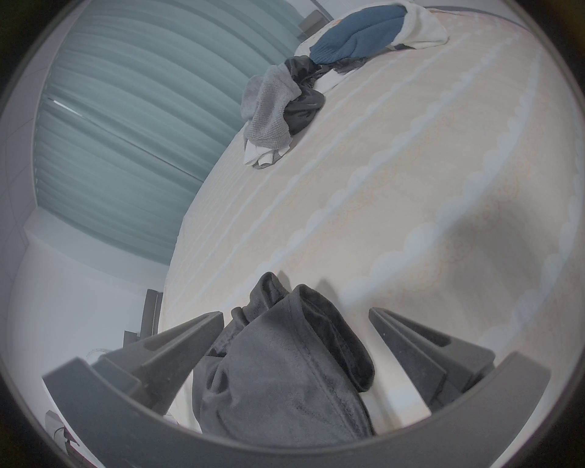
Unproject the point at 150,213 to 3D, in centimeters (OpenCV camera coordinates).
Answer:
(-162.5, -24.6, 142.7)

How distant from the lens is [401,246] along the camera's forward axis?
9.2cm

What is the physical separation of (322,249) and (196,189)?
5.577 feet

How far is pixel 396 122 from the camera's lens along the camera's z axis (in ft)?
0.399

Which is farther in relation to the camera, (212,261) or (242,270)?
(212,261)

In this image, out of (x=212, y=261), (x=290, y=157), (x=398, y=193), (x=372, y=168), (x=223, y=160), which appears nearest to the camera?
(x=398, y=193)

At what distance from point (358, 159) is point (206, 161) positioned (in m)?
1.532

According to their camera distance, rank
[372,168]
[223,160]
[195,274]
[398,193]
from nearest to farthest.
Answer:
[398,193]
[372,168]
[195,274]
[223,160]

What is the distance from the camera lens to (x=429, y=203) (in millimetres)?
86

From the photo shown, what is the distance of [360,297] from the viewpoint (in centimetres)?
9.9

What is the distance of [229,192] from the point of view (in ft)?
1.352

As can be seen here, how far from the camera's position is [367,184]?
0.415 feet

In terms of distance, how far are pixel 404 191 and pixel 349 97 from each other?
0.686 ft

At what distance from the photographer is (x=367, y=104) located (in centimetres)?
16.0

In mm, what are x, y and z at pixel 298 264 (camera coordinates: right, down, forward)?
(6, 28, 150)

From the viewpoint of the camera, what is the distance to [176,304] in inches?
18.39

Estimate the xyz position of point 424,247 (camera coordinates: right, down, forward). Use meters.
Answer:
(0.083, 0.008, 0.081)

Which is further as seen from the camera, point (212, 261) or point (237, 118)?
point (237, 118)

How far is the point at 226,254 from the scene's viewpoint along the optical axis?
27.5 centimetres

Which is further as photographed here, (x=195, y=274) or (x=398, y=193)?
(x=195, y=274)

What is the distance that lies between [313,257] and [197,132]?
1520 mm

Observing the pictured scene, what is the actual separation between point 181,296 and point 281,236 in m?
0.480

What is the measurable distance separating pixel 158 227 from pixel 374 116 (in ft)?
7.405
